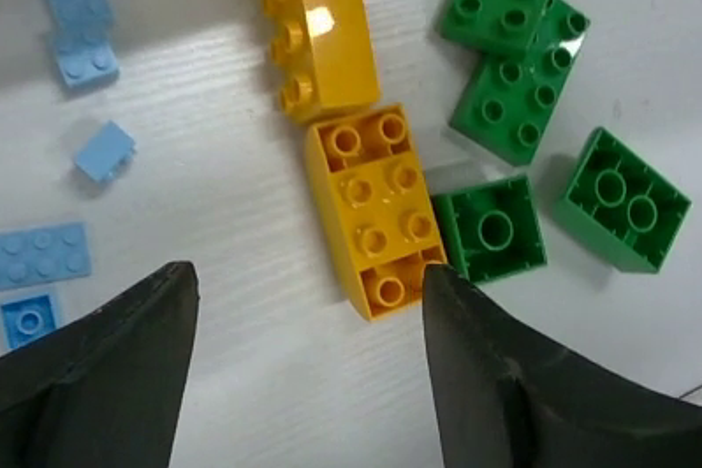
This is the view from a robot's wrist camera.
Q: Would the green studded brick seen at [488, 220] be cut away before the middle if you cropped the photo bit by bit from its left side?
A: No
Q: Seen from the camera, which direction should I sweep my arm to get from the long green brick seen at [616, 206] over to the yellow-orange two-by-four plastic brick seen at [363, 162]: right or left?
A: Left
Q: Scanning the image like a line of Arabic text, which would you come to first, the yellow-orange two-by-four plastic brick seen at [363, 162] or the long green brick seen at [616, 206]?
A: The long green brick
